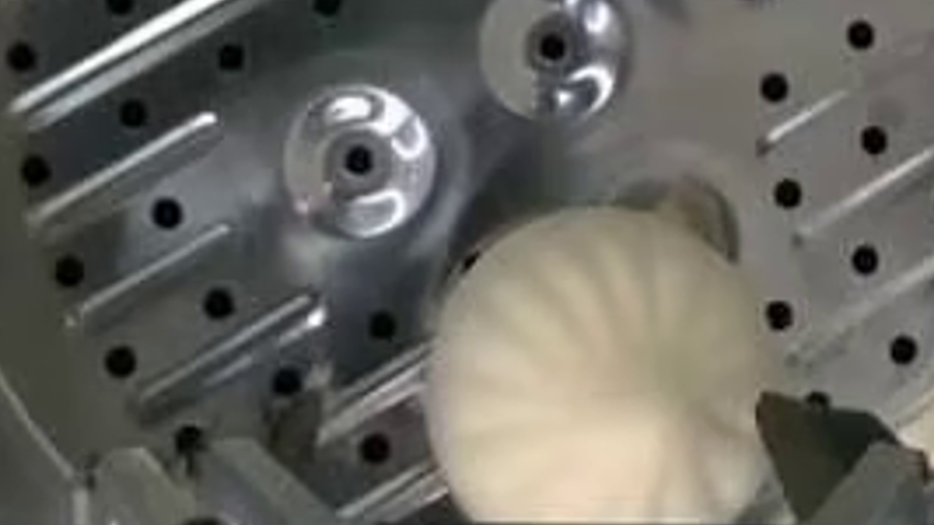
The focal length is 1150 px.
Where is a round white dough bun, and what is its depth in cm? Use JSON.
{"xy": [603, 362], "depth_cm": 21.9}
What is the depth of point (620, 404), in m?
0.216
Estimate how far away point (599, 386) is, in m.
0.218
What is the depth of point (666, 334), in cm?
22.0
